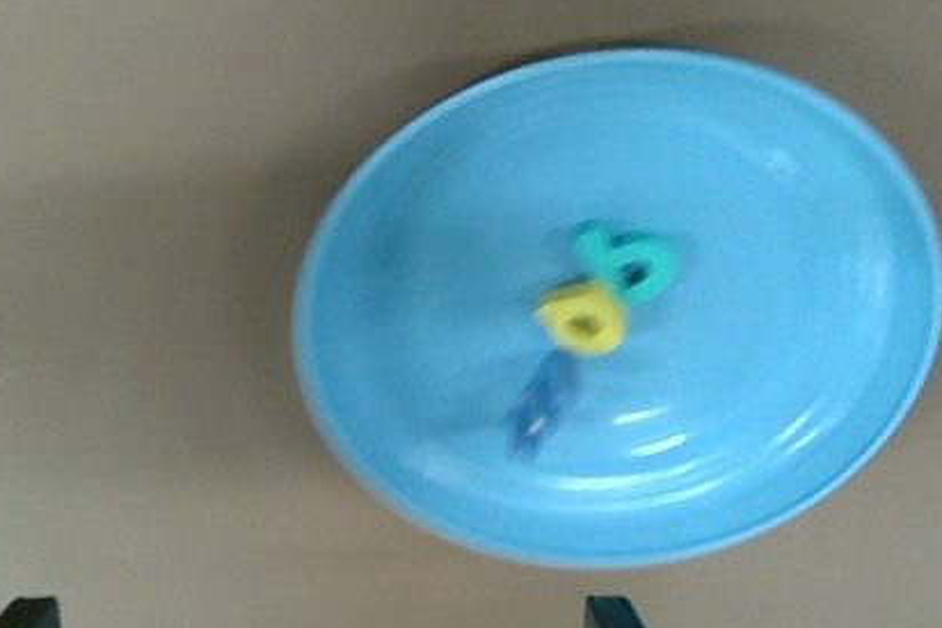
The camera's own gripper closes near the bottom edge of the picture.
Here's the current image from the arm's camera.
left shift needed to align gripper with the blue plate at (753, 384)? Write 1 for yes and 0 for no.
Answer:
0
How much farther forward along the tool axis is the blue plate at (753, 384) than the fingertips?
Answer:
13.4 cm ahead.
